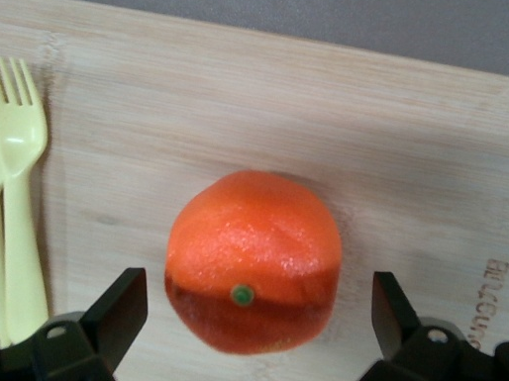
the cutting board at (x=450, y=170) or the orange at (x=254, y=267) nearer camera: the orange
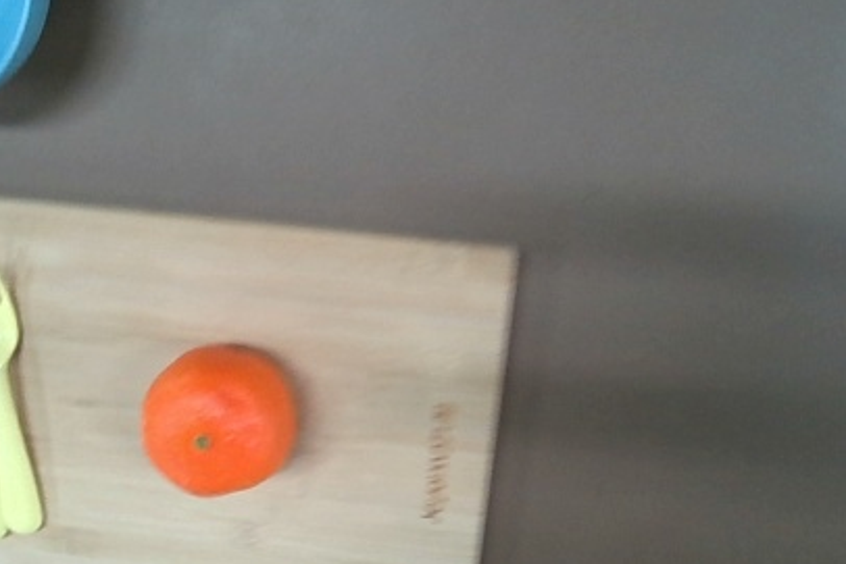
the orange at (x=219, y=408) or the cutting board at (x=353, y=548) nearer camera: the orange
